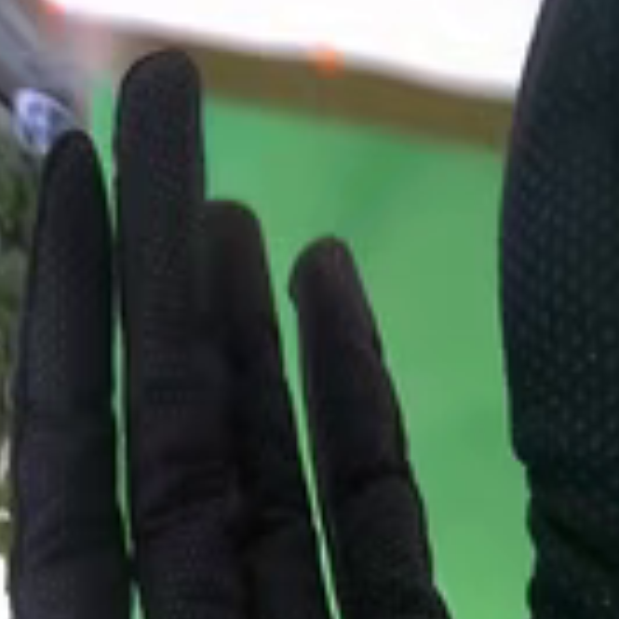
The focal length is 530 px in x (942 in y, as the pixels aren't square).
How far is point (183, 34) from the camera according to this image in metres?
0.29

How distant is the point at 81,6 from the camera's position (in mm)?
285

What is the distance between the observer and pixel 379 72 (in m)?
0.28

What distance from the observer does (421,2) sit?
0.767 feet

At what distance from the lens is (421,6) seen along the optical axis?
237 millimetres

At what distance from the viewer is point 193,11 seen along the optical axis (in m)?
0.27
